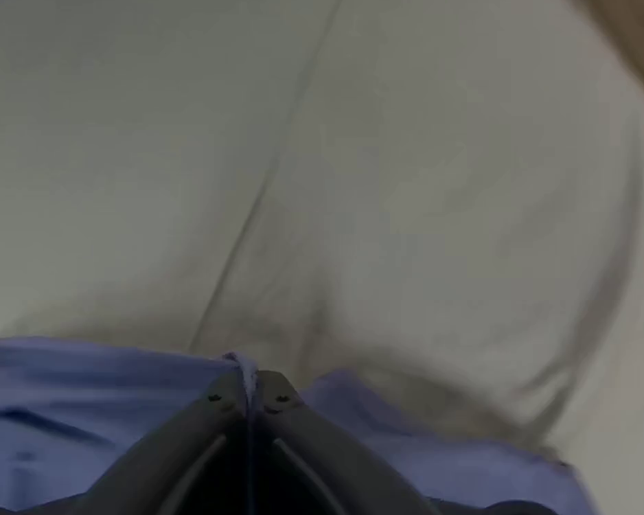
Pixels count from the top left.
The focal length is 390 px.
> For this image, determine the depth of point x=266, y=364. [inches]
The camera sees point x=266, y=364 at a depth of 8.6 in.
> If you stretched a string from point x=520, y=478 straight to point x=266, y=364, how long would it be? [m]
A string stretched from point x=520, y=478 to point x=266, y=364 would measure 0.155 m.
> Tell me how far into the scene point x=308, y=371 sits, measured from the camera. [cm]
The range from the camera to point x=308, y=371 is 21.6 cm.
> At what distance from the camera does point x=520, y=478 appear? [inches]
The distance from the camera to point x=520, y=478 is 6.7 in.
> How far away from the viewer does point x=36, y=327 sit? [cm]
The depth of point x=36, y=327 is 22.5 cm.
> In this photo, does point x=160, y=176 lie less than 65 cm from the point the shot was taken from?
Yes
